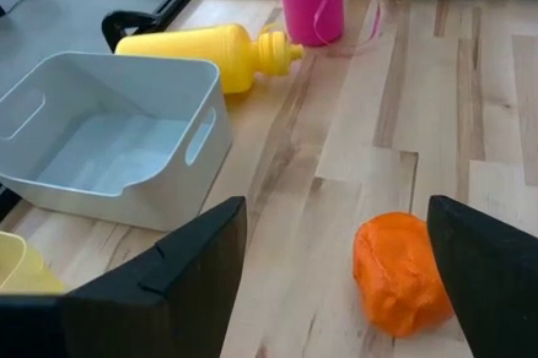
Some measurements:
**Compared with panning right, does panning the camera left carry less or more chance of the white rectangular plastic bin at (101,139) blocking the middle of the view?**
More

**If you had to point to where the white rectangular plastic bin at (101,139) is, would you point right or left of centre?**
Left

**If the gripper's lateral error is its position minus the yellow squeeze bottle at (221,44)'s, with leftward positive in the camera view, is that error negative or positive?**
Negative

